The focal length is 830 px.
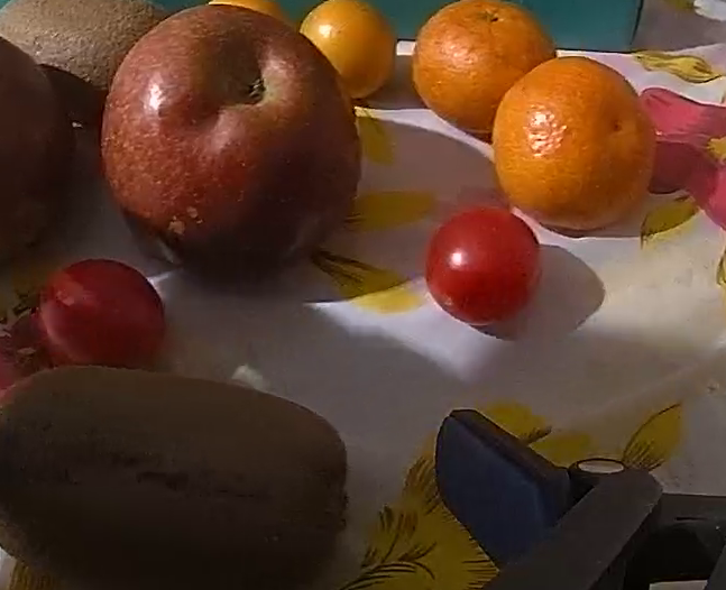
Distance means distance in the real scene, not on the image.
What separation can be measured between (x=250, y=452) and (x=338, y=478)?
1.8 cm

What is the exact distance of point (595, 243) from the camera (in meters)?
0.23

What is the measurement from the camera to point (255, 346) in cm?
20.3

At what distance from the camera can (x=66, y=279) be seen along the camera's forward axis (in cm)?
18.7

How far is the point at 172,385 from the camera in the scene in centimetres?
15.6

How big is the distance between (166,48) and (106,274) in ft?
0.18

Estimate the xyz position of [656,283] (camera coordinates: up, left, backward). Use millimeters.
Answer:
(2, -81, -219)

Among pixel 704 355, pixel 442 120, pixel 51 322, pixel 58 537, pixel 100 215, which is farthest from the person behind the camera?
pixel 442 120

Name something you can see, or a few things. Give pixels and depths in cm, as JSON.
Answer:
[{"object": "kiwi", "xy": [158, 482], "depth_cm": 14.3}]

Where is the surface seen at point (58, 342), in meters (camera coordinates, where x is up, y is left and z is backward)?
(-0.012, 0.069, -0.183)

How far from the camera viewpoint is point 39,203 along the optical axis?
0.20 m

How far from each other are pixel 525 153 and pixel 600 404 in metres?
0.07

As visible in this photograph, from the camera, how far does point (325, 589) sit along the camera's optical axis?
164 millimetres

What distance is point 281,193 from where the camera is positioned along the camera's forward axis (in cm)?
19.0

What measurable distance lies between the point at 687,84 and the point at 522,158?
0.11m

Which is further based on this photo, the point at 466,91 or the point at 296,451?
the point at 466,91

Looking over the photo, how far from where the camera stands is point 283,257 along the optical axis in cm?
20.3

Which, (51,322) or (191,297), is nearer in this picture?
(51,322)
